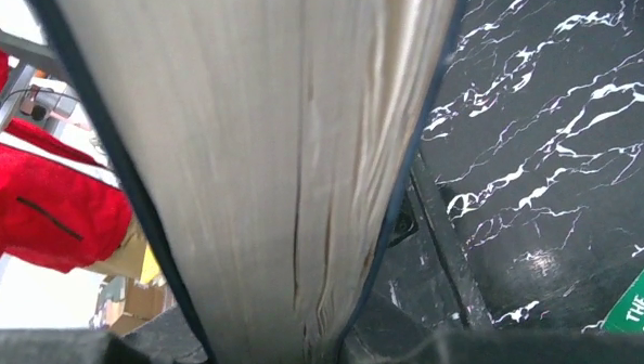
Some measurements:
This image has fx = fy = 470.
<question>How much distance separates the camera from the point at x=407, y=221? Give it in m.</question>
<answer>Around 0.562 m</answer>
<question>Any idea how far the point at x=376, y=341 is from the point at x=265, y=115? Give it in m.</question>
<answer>Around 0.039 m</answer>
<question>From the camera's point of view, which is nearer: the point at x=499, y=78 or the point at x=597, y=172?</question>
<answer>The point at x=597, y=172</answer>
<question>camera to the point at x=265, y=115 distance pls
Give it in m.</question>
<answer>Around 0.058 m</answer>
